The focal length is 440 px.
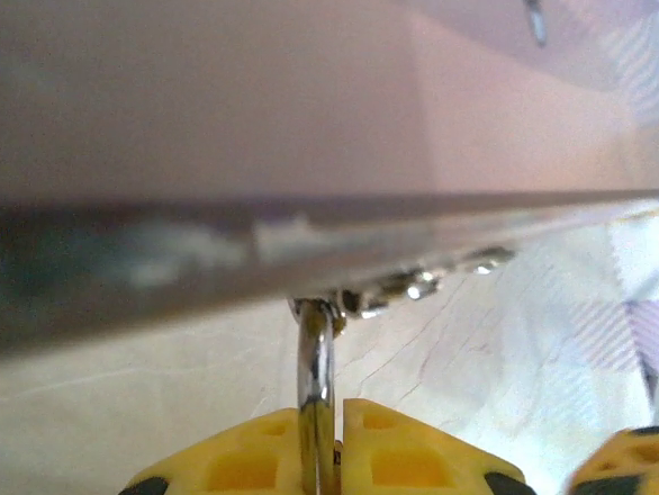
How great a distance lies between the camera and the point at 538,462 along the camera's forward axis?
23.3 centimetres

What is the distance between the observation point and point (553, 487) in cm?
24.4

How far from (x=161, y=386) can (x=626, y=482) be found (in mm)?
124

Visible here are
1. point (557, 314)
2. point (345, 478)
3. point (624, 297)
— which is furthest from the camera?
point (624, 297)

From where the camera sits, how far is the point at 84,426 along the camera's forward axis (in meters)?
0.085

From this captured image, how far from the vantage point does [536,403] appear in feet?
0.793

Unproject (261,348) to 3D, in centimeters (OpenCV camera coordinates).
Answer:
(-1.8, 2.7, 11.7)

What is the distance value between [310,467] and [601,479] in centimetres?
10.1

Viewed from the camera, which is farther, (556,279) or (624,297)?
(624,297)

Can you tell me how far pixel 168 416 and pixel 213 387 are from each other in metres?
0.013

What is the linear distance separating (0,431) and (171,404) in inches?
1.26

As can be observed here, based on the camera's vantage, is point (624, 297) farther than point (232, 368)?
Yes

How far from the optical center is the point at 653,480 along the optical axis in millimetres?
118

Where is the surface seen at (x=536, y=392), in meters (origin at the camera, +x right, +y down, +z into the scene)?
(0.115, 0.080, 0.244)

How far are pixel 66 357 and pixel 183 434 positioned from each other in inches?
1.25

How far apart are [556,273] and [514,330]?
7.9 centimetres

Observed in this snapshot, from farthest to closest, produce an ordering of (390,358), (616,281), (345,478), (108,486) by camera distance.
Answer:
(616,281) > (390,358) > (108,486) > (345,478)

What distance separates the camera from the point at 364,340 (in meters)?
0.148

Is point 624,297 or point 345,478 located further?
point 624,297

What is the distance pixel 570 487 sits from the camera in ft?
0.402

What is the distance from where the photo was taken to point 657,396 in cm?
47.0

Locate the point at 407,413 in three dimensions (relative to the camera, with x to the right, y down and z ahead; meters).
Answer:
(0.028, 0.060, 0.159)

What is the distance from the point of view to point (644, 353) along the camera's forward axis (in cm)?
47.9
